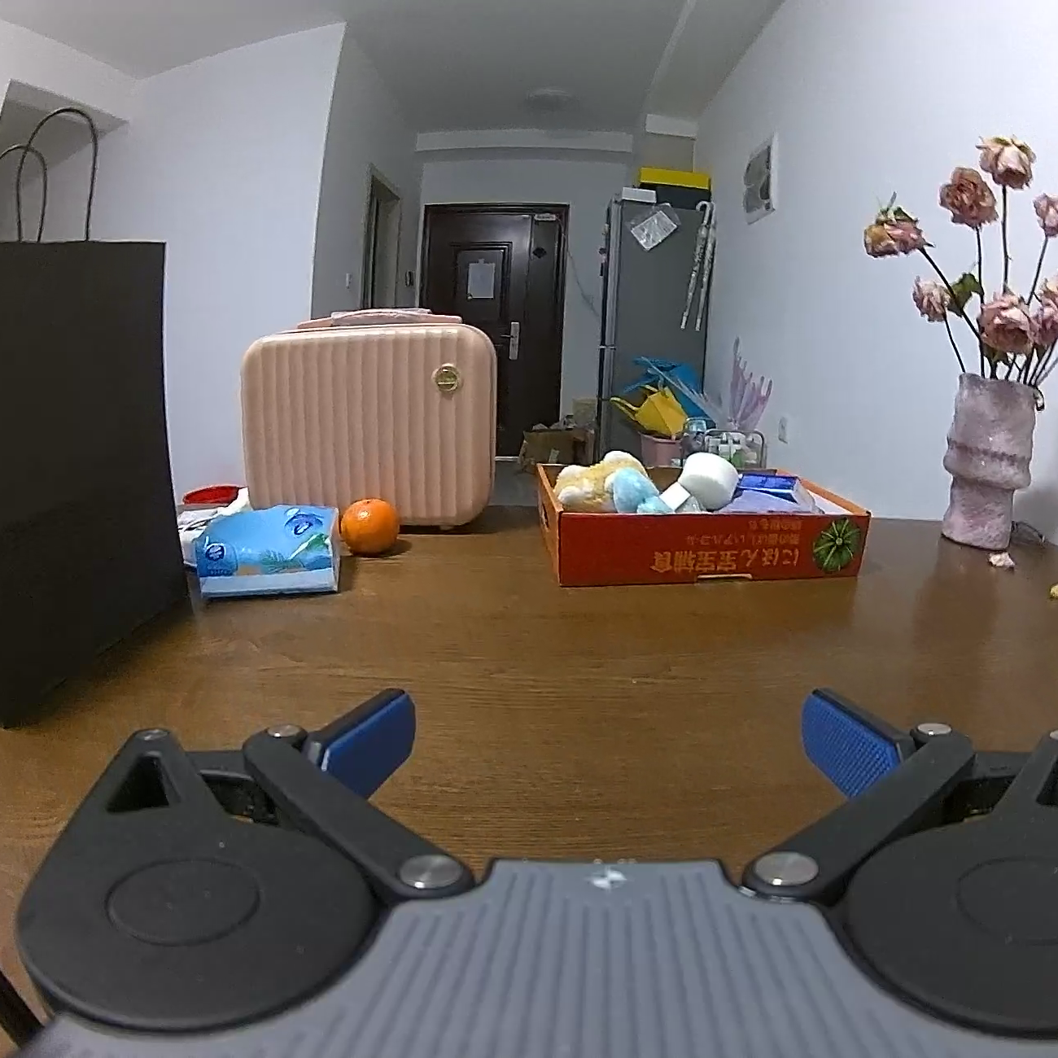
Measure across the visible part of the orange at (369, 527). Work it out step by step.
Actual size ~ 6.1 cm
Edges: (369, 498), (369, 557)
Size in pixels = 557 - 498 = 59 px
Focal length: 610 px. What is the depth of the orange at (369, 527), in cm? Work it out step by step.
Distance from the camera = focal length * actual size / size in pixels = 610 * 6.1 / 59 = 63.1 cm
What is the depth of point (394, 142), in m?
3.227
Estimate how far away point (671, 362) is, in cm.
291.5
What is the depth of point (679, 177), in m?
2.928
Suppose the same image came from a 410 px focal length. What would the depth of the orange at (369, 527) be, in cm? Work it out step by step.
Distance from the camera = focal length * actual size / size in pixels = 410 * 6.1 / 59 = 42.4 cm
